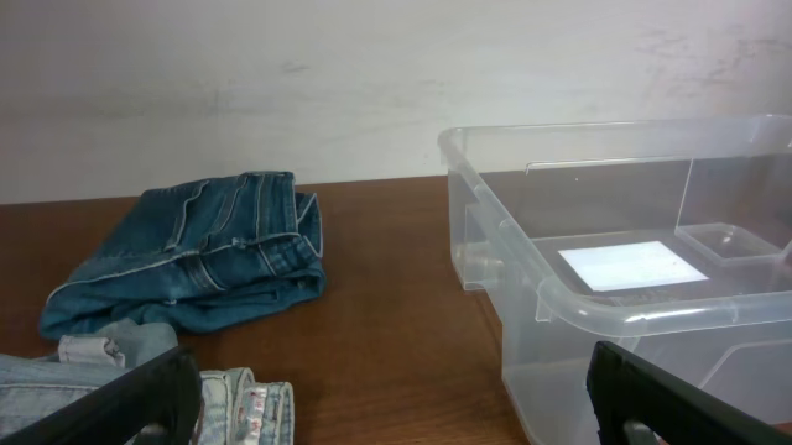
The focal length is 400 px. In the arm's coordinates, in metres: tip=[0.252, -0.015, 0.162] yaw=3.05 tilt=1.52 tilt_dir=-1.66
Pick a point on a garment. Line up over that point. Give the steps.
Garment: pixel (204, 263)
Where the gripper would land: below the image
Gap right in the image ≈ -0.155 m
Gap up in the image ≈ 0.200 m
Image right, in the arm's axes = (cos(yaw), sin(yaw)) = (cos(3.05), sin(3.05)) = (-0.996, 0.091)
Image up, in the arm's axes = (-sin(yaw), cos(yaw)) = (-0.091, -0.996)
Move = gap right × image right + gap up × image up = -0.155 × (-0.996, 0.091) + 0.200 × (-0.091, -0.996) = (0.136, -0.213) m
Goal = tip + move = (0.252, -0.015) + (0.136, -0.213) = (0.388, -0.228) m
Length of the move = √(0.136² + (-0.213)²) = 0.253 m
Lined up before the move (within 0.02 m)? 0.253 ≥ 0.02, so no
